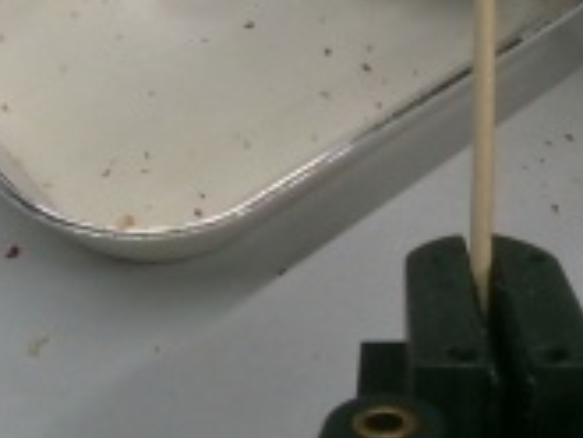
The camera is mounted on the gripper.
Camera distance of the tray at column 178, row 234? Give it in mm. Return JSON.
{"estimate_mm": 128}
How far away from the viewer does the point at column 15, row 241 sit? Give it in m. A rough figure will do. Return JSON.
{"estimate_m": 0.15}
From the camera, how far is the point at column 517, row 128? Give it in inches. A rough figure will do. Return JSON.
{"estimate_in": 7}
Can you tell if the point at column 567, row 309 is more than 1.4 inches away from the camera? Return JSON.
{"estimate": true}
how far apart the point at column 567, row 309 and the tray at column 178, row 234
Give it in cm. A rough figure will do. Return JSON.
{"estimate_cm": 7}
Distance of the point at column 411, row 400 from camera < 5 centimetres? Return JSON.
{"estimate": false}
